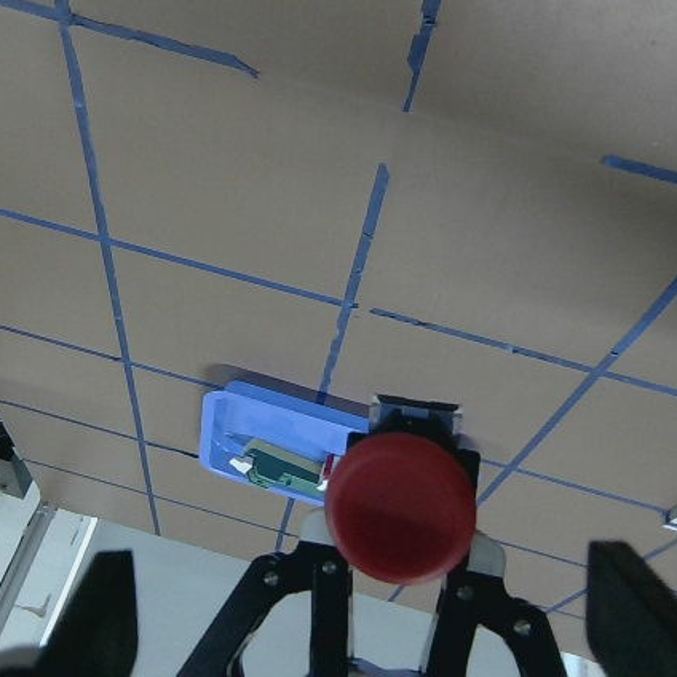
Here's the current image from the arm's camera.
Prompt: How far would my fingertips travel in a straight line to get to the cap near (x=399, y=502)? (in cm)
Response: 4.0 centimeters.

